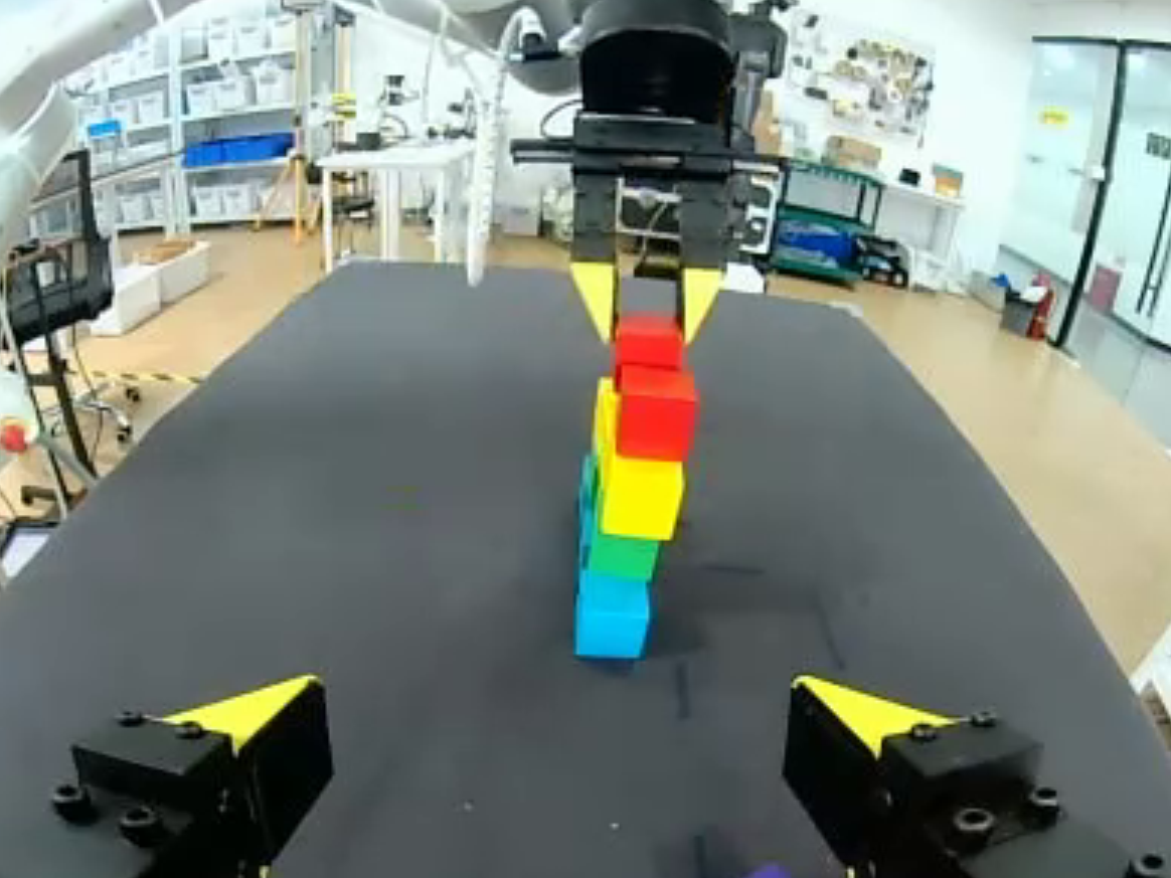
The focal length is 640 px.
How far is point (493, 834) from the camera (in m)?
0.21
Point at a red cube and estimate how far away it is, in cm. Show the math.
Location: (653, 396)
Opposite edges: (620, 413), (695, 413)
Span in pixels = 695 − 620 = 75 px
Physical span ≈ 3.1 cm
Depth = focal length × physical span ÷ span in pixels = 640 × 3.1 ÷ 75 = 26.5 cm
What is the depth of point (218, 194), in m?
3.94
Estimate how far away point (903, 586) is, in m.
0.34
